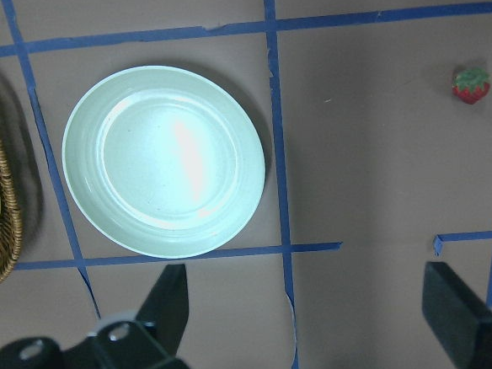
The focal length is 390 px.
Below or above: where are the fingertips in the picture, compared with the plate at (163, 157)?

below

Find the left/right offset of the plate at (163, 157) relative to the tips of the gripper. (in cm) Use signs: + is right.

-13.1

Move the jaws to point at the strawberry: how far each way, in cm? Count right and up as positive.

(+15.9, +8.1)

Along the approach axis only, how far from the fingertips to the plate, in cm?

24.5

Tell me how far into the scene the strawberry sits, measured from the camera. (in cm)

35.5

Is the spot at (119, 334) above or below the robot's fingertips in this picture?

below

